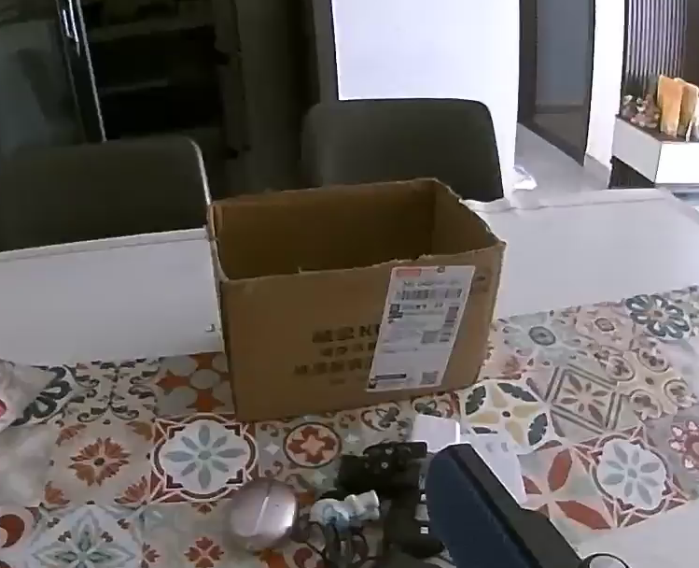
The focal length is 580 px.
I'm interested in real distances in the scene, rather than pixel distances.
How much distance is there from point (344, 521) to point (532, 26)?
13.297 ft

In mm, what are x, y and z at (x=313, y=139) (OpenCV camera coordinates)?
(-60, -262, 1028)

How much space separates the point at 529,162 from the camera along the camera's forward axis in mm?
3270

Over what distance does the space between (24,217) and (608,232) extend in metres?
0.949

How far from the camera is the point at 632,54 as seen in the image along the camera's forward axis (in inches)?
103.33

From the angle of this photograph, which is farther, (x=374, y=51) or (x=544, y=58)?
(x=544, y=58)

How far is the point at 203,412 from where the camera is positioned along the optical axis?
51.8 cm

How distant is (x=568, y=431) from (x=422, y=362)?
0.161 m

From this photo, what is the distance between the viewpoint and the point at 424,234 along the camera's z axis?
2.021ft

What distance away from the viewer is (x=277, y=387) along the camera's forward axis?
0.490m

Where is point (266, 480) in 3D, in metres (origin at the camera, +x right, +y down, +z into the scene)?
(-0.059, 0.151, 0.423)

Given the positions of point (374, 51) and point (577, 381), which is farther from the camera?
point (374, 51)

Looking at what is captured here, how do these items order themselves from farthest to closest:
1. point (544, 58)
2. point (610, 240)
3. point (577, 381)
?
point (544, 58), point (610, 240), point (577, 381)

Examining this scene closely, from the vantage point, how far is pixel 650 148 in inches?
99.90

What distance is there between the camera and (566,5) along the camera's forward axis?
3.481 meters

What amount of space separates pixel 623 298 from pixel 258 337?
50.1cm

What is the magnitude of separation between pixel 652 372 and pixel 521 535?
0.585m

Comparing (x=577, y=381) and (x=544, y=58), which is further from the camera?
(x=544, y=58)

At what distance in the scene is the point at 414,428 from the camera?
1.539 feet

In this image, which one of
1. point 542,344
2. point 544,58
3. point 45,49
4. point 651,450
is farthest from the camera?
point 544,58

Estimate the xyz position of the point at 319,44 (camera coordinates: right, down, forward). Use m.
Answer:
(-0.057, -0.677, 1.540)

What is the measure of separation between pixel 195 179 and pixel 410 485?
0.611m

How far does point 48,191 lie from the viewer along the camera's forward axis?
0.829 meters
